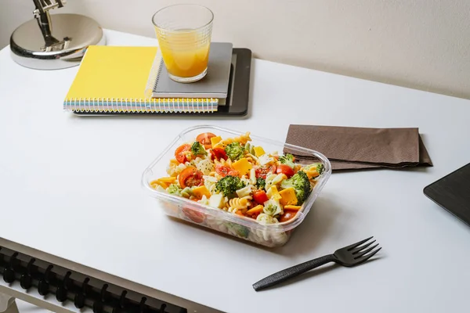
Camera-to-plastic lunch box range, in cm? Leave out the unit.
Answer:
94.9
What is the depth value of the folded napkin at [359, 145], in cm? Leave out the unit.
Answer:
108.7
What's the range from the camera to point [348, 87], in cm? Leave out the unit.
Answer:
120.9
How far is the black plastic fork from where the picture was taken, in cm? Leave out the unit.
Answer:
94.3
Find the real distance, not the image one, between the folded napkin at [359, 145] and the plastic lunch box at [218, 214]. In cm, please. Leave out the unit.
Answer:
24.5
How far from the camera would you say the glass of orange juice at [184, 40] is, in cm? Leave out the unit.
Answer:
114.0
Not the pixel distance, the real one: how far is the black plastic fork at [338, 257] from the glass of orange juice at [184, 40], in cm? Leave out the unit.
Answer:
39.0
How far back from the lens is point [56, 130], in cm? Leave out the unit.
Answer:
116.2
